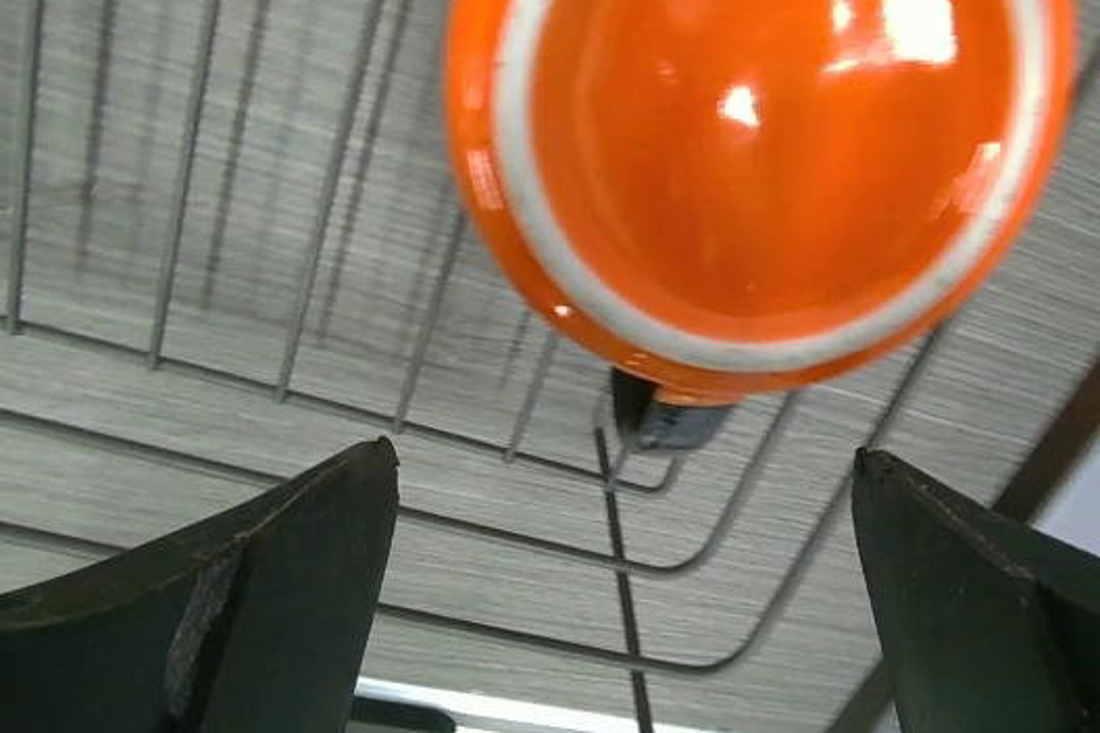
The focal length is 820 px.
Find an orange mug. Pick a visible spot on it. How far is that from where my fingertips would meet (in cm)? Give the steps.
Where the fingertips would meet: at (621, 466), depth ≈ 14.9 cm
Orange mug: at (761, 98), depth ≈ 10.5 cm
Forward = object depth − fingertip depth = 10.5 − 14.9 = -4.4 cm
Right of the fingertips ≈ 1.9 cm
Down from the fingertips ≈ -5.3 cm
Distance = √(forward² + right² + down²) = √((-4.4)² + 1.9² + (-5.3)²) = 7.1 cm
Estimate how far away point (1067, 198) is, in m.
0.232
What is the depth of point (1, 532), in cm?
23.8
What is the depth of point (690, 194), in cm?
10.8
